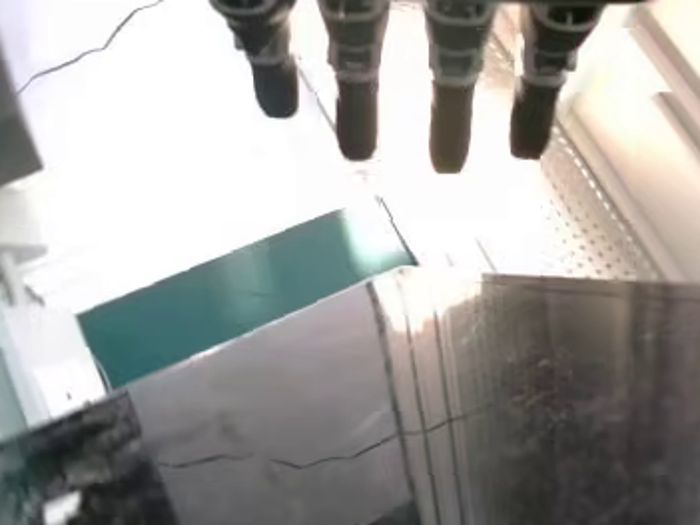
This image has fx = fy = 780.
Notes on items out of view: the spare cable is 10.2 m long, and the storage crate weighs 7 kg.
<question>Please identify which of point 461,424 and point 306,392 is nearest the camera.</question>
<answer>It looks like point 461,424 is nearer.</answer>
<question>Need depth of the dark glossy panel at 581,430 from the camera. Report lengths in centimeters.</question>
<answer>Looks like 15.8cm.</answer>
<question>What task seems to be going on in this photo?</question>
<answer>A robotic hand seems to be reaching over some flat surfaces, but the exact task isn't clear.</answer>
<question>What are the four dark, rounded-tipped things hanging down at the top of the photo?</question>
<answer>They look like the fingers of a robotic hand or gripper.</answer>
<question>How long is the spare cable, according to the notes?</question>
<answer>The spare cable is 10.2 m long.</answer>
<question>What is the temperature of the teal surface, in one word? If the photo can't show it, answer "unknown".</question>
<answer>Unknown</answer>
